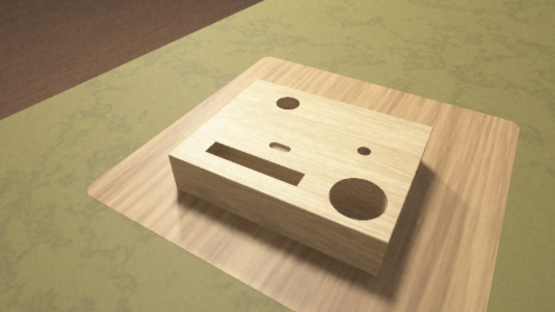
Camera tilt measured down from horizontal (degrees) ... 40
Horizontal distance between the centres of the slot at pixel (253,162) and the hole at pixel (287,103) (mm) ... 95
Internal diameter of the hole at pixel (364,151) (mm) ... 12
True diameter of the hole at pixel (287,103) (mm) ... 24
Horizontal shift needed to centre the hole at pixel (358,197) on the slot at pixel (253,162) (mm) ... 88
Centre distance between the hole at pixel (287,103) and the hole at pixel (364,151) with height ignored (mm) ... 97
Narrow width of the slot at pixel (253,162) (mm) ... 16
